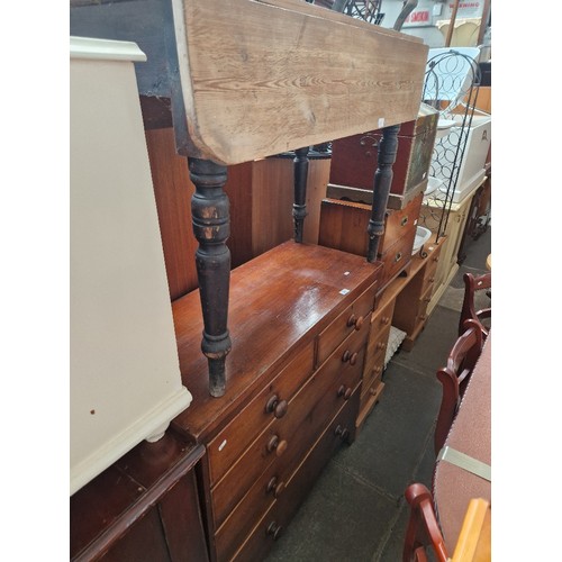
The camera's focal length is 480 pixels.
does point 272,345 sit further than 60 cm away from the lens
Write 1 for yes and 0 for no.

1

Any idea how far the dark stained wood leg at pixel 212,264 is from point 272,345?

About 36.3 cm

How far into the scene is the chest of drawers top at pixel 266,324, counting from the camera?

About 127.6 cm

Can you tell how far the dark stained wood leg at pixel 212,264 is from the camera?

About 90.6 cm

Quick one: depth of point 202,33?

About 73.8 cm

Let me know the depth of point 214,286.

About 92.6 cm

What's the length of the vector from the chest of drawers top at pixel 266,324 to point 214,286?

About 37.6 cm

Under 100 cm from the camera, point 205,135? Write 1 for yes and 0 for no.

1

